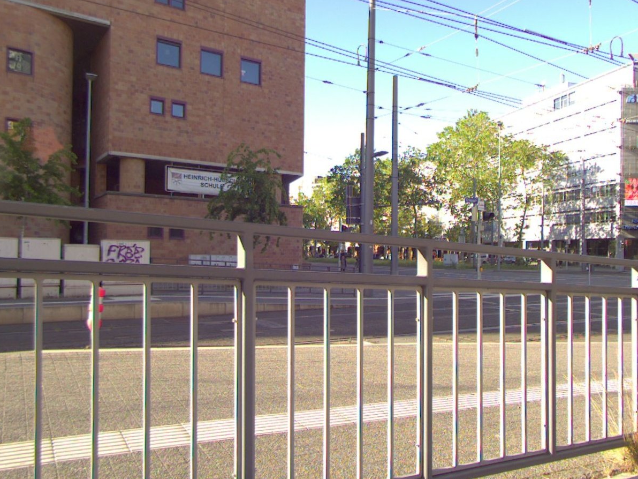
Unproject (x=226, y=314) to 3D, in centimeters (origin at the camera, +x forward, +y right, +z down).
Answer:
(1140, -200, 156)

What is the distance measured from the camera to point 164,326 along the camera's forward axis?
9323 mm

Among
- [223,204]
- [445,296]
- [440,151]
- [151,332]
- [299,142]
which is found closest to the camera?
[151,332]

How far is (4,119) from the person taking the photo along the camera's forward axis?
25.7 metres

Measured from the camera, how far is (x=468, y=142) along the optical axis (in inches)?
2609

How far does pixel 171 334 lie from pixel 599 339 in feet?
20.9

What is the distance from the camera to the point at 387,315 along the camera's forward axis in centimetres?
1146

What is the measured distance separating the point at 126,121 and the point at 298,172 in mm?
11367

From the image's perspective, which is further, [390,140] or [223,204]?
[390,140]

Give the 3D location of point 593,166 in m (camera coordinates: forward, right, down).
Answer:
(70.01, 36.55, -9.36)

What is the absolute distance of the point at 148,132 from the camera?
95.9 feet

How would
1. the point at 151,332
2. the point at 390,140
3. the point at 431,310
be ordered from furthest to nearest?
the point at 390,140 → the point at 431,310 → the point at 151,332

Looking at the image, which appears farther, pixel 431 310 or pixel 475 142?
pixel 475 142

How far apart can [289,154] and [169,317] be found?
80.6 ft

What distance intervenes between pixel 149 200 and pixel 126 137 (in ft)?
11.2

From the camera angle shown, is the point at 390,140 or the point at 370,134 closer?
the point at 370,134

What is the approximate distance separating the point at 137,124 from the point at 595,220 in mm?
61433

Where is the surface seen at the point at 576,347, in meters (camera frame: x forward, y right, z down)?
(6.32, 3.11, 1.25)

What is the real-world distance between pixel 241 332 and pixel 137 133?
23039 mm

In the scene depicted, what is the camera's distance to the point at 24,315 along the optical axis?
989 centimetres

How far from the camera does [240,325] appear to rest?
9.59 m

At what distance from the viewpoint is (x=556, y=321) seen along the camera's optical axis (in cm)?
1059

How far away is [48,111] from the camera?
27.0 metres
